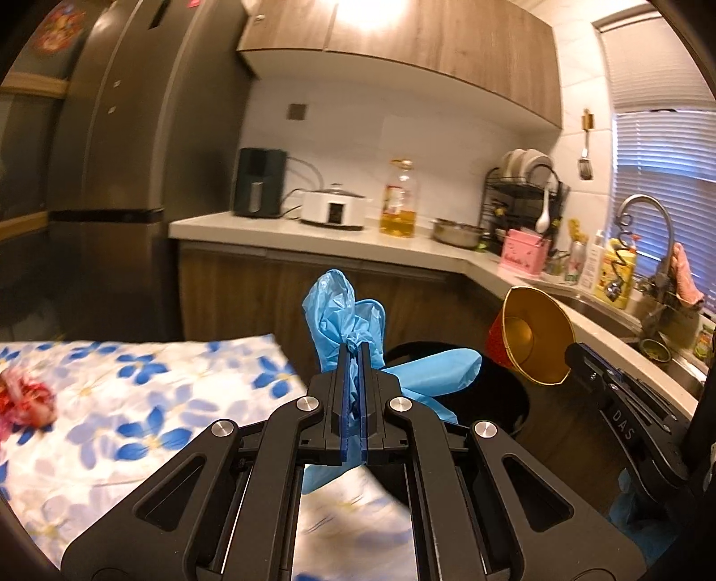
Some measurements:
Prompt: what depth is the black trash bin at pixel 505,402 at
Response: 0.340 m

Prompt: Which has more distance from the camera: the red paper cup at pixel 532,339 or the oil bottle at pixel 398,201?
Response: the oil bottle

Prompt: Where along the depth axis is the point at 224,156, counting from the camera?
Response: 1.032 m

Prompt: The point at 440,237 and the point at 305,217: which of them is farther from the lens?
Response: the point at 440,237

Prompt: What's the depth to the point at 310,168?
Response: 1.222 m

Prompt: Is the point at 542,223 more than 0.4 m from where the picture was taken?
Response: yes

